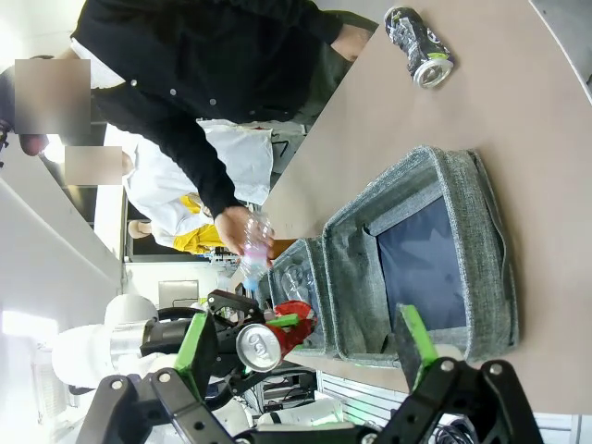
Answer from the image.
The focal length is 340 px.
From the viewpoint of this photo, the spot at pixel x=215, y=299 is 14.5 inches away.
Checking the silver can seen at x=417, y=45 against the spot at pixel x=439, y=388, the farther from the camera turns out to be the silver can seen at x=417, y=45.
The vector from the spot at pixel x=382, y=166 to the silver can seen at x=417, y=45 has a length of 8.3 inches.
